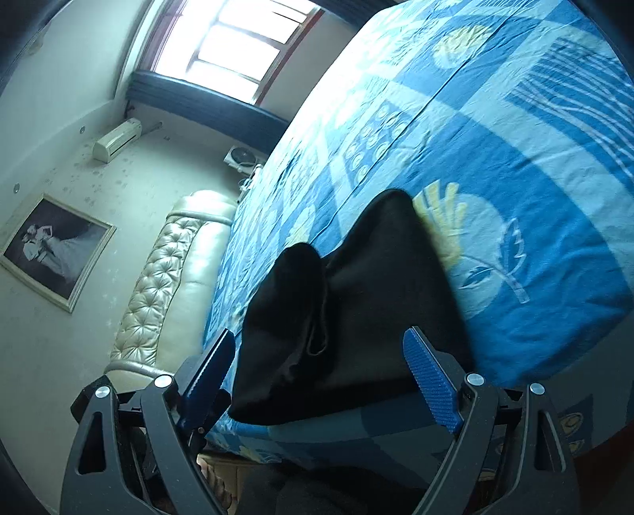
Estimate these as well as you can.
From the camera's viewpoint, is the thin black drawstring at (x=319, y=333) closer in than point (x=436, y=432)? No
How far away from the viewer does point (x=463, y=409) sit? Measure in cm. About 6.0 centimetres
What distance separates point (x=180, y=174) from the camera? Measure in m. About 2.112 metres
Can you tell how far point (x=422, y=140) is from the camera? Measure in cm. About 21.8 centimetres
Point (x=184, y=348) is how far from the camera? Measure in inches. About 41.4 inches
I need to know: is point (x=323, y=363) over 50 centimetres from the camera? No
